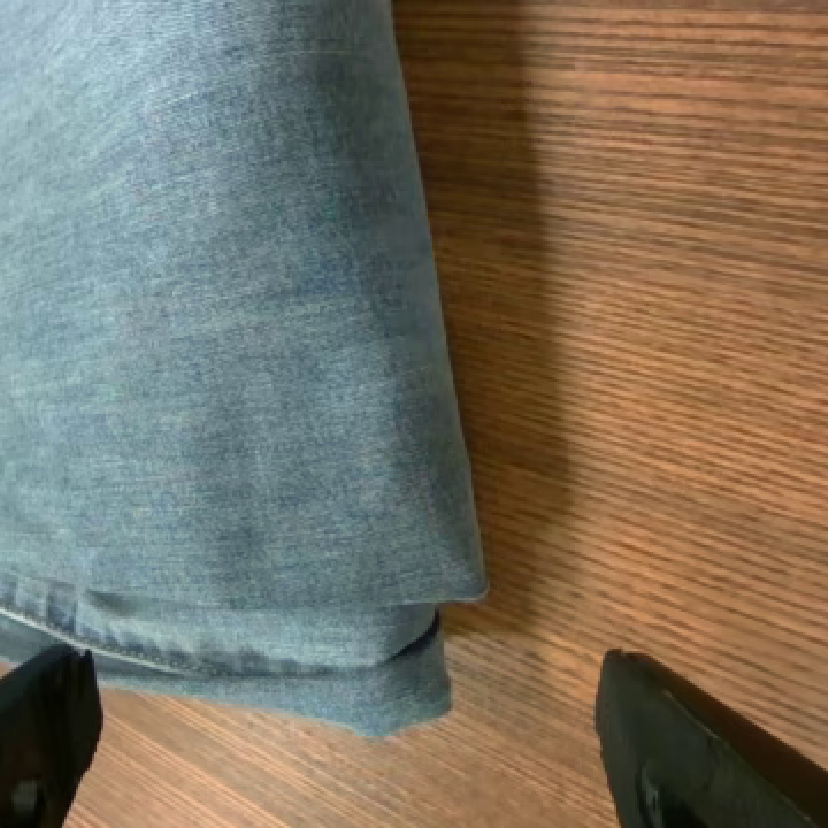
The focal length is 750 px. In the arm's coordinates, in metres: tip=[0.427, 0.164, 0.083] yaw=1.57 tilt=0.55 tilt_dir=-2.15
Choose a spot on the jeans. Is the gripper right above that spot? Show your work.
Jeans: pixel (79, 300)
Spot straight below the gripper: (530, 510)
Error right in the image ≈ -0.115 m
Error up in the image ≈ 0.050 m
Image right, in the arm's axes = (cos(yaw), sin(yaw)) = (cos(1.57), sin(1.57)) = (0.001, 1.000)
Image up, in the arm's axes = (-sin(yaw), cos(yaw)) = (-1.000, 0.001)
Move = error right × image right + error up × image up = -0.115 × (0.001, 1.000) + 0.050 × (-1.000, 0.001) = (-0.050, -0.115) m
Target = tip + move = (0.427, 0.164) + (-0.050, -0.115) = (0.377, 0.049) m
Length of the move = √((-0.050)² + (-0.115)²) = 0.125 m
Lined up (within 0.02 m)? 0.125 ≥ 0.02, so no
